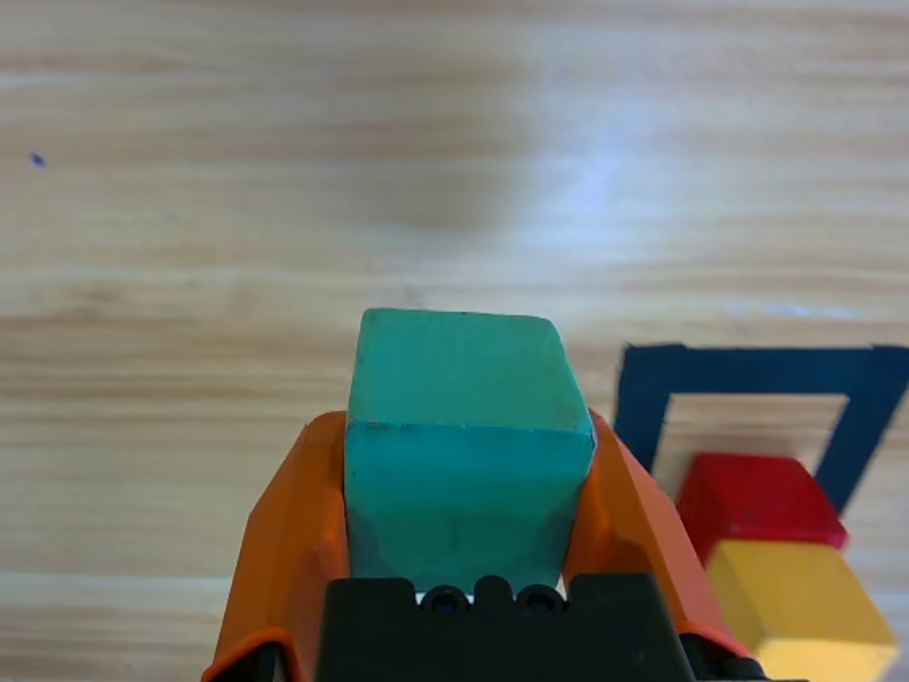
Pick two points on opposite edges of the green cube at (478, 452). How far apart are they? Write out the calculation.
True size ≈ 4.1 cm
Opposite edges: (344, 446), (594, 458)
Size in pixels = √((594 - 344)² + (458 - 446)²) = 250 px
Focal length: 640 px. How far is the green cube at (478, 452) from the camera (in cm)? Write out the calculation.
Distance = focal length × true size / size in pixels = 640 × 4.1 / 250 = 10.5 cm
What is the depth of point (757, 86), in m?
0.173
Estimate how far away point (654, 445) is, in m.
0.245
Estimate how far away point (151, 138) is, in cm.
19.0
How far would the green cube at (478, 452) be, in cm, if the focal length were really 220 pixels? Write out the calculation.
Distance = focal length × true size / size in pixels = 220 × 4.1 / 250 = 3.6 cm
